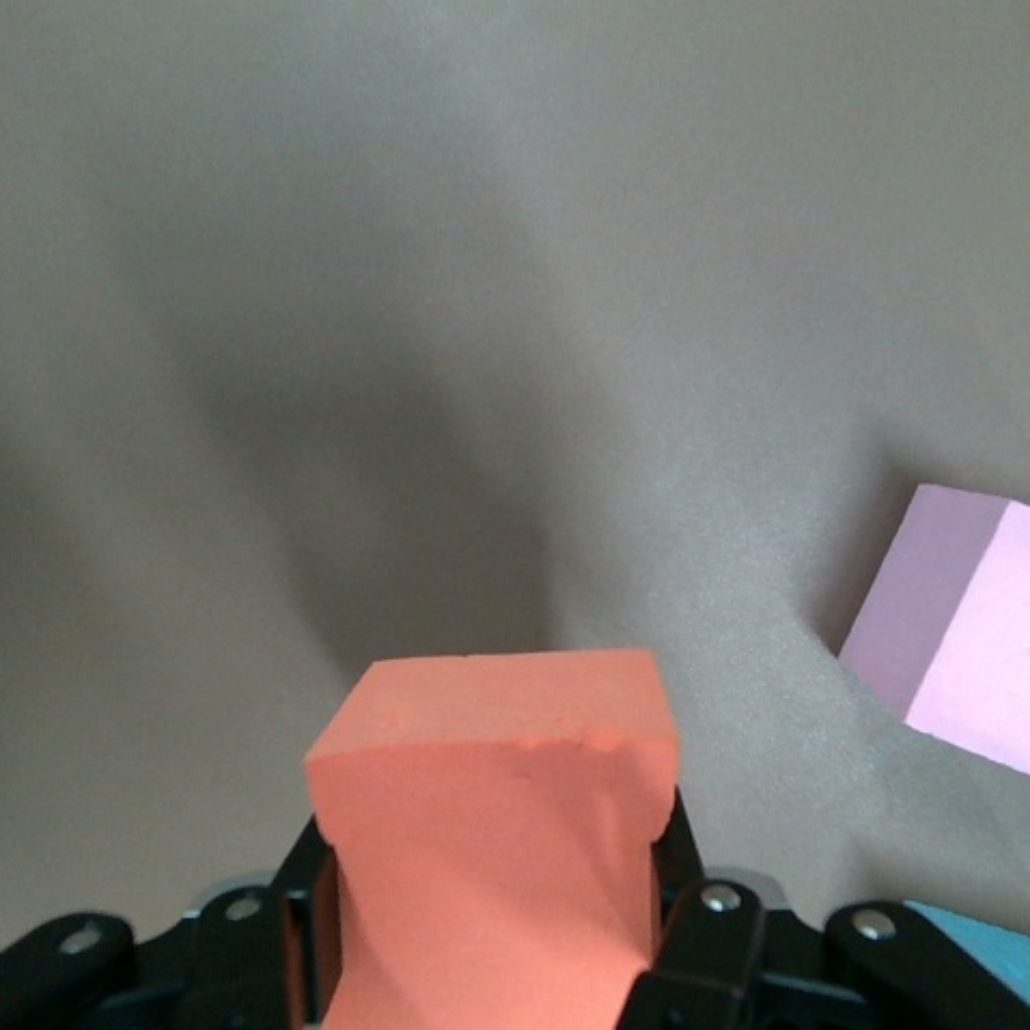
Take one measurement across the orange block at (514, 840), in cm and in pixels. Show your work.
Physical size ≈ 5.2 cm
Opposite edges: (330, 840), (651, 840)
Apparent size = 651 − 330 = 321 px
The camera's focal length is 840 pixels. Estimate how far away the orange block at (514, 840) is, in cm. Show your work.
Distance from the camera = focal length × physical size ÷ apparent size = 840 × 5.2 ÷ 321 = 13.6 cm
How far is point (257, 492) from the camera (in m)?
0.265
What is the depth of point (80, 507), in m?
0.268
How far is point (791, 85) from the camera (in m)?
0.249
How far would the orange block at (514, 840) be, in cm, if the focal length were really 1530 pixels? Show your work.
Distance from the camera = focal length × physical size ÷ apparent size = 1530 × 5.2 ÷ 321 = 24.8 cm
